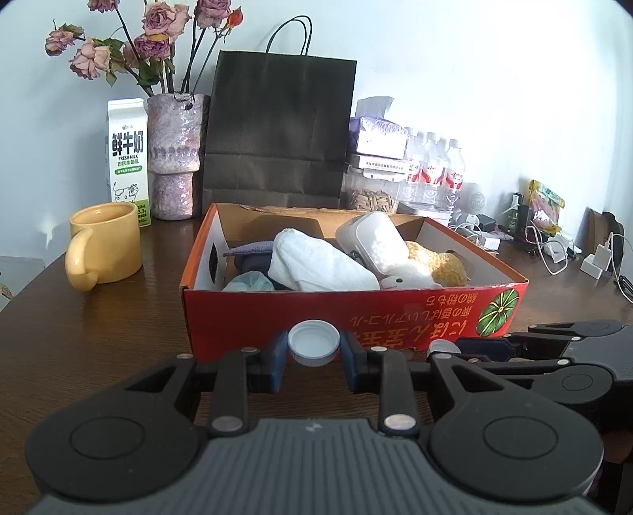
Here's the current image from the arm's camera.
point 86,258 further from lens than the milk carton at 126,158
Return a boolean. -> False
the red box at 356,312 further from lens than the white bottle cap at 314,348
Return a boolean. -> True
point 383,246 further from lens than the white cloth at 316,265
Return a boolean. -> True
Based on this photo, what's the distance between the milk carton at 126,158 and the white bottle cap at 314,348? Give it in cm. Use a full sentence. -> The estimated distance from the white bottle cap at 314,348 to the milk carton at 126,158 is 46.4 centimetres.
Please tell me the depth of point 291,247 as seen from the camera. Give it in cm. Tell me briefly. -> Point 291,247 appears at a camera distance of 24.3 centimetres.
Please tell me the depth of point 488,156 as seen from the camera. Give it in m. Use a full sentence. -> Seen from the camera, point 488,156 lies at a depth of 0.658 metres.
